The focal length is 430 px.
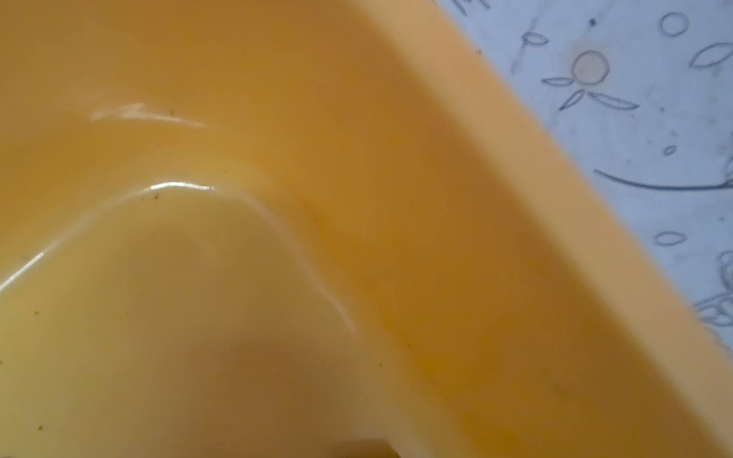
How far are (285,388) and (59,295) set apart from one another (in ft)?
0.185

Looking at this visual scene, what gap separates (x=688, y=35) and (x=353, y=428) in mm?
119

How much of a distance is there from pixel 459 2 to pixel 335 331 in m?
0.082

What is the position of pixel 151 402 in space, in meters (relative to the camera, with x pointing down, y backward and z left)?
(0.037, -0.088, 0.049)

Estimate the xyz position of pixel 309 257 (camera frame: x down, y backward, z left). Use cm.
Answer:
(0.6, -10.0, 1.4)

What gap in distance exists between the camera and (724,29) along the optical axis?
0.434 ft

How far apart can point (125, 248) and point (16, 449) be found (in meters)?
0.050

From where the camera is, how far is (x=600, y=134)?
4.81 inches

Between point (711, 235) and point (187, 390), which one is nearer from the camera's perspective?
point (187, 390)

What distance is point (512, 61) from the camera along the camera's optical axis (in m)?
0.121

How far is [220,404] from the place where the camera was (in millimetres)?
91

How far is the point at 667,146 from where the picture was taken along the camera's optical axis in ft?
0.409

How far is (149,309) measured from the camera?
0.091 m

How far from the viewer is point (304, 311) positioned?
98mm

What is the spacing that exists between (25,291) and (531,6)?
0.138 m

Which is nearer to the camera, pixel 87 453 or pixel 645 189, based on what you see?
pixel 87 453

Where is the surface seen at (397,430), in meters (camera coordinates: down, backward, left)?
(0.042, -0.098, -0.006)

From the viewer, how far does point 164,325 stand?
0.091 metres

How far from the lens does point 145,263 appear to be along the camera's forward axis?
9.2cm
